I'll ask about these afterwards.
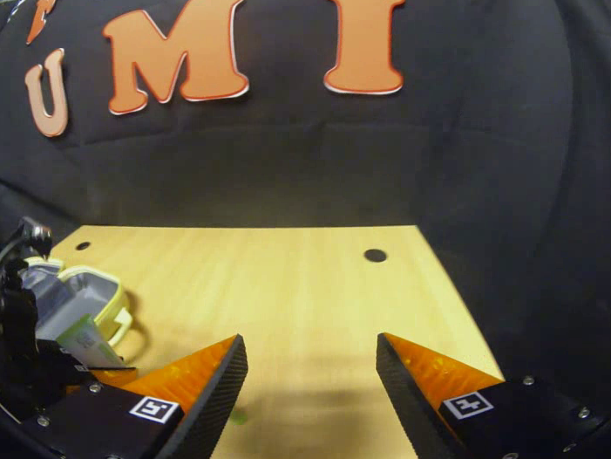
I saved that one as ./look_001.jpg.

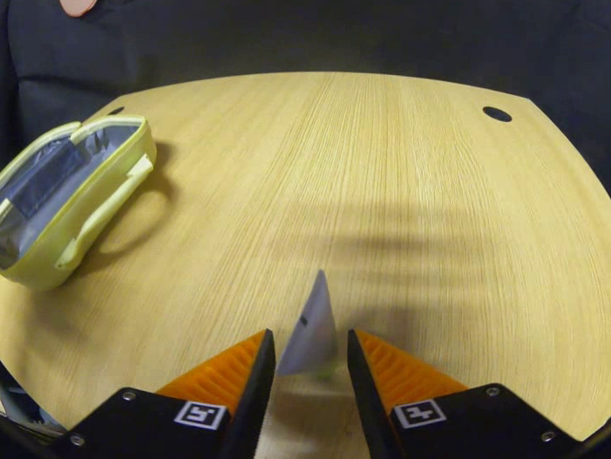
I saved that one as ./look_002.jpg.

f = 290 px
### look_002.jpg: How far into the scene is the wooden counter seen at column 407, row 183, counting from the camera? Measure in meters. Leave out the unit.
0.275

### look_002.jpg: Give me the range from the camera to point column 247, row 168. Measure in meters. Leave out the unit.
0.318

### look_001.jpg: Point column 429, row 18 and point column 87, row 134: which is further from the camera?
point column 87, row 134

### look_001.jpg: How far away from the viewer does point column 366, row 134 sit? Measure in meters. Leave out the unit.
0.581

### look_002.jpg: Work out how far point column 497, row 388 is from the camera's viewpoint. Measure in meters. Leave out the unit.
0.064

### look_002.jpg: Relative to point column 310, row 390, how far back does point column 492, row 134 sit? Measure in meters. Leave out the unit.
0.169

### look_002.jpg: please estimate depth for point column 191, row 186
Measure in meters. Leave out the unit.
0.308

